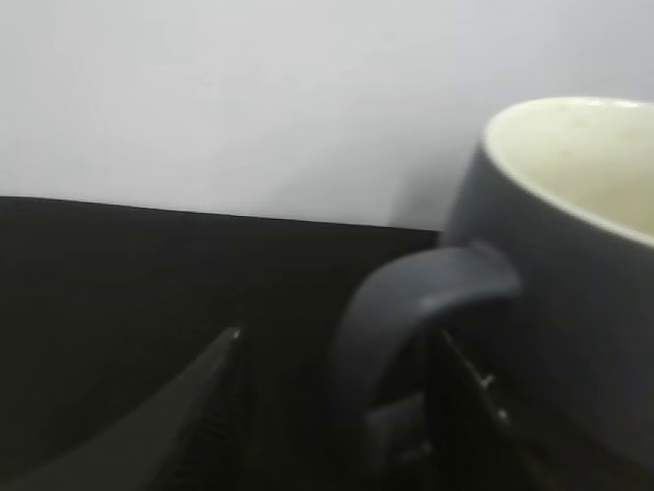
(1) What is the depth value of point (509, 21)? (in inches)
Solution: 8.7
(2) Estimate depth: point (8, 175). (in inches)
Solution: 10.4
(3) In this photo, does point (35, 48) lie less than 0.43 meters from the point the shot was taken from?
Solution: yes
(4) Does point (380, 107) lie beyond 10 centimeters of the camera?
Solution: yes
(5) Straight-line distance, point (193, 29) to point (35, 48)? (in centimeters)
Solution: 7.4
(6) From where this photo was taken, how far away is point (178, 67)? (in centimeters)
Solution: 23.4
